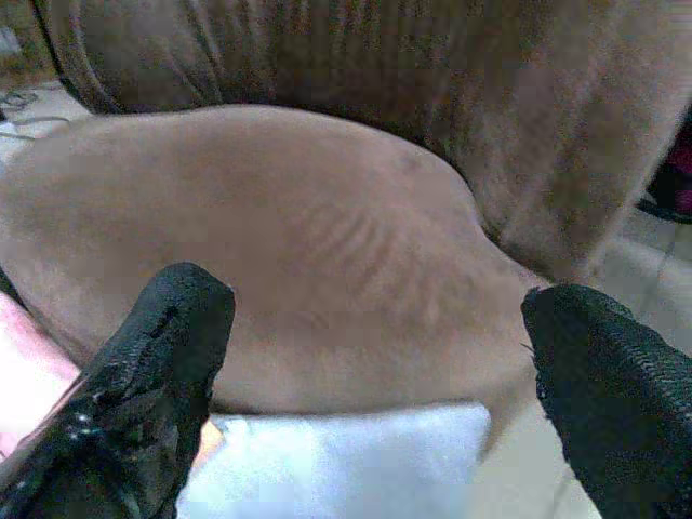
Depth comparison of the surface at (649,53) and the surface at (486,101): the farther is the surface at (486,101).
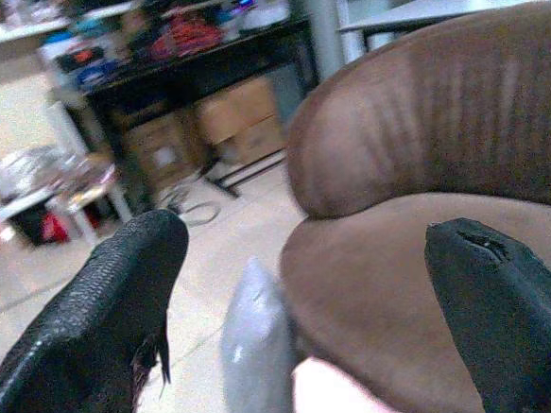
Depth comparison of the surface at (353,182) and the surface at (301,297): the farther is the surface at (353,182).
